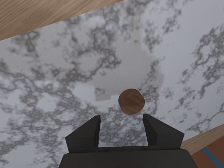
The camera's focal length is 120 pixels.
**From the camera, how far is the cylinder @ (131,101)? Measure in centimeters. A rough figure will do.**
about 20 centimetres

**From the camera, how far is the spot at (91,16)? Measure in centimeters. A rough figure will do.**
about 15 centimetres

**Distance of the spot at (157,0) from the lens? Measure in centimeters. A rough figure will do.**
about 16 centimetres

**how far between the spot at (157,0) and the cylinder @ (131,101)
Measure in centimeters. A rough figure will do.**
about 15 centimetres

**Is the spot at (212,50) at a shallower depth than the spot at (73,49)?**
no

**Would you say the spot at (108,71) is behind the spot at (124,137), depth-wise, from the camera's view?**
no

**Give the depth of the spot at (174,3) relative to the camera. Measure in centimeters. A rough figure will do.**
about 16 centimetres

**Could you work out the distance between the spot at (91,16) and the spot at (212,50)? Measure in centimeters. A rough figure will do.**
about 22 centimetres

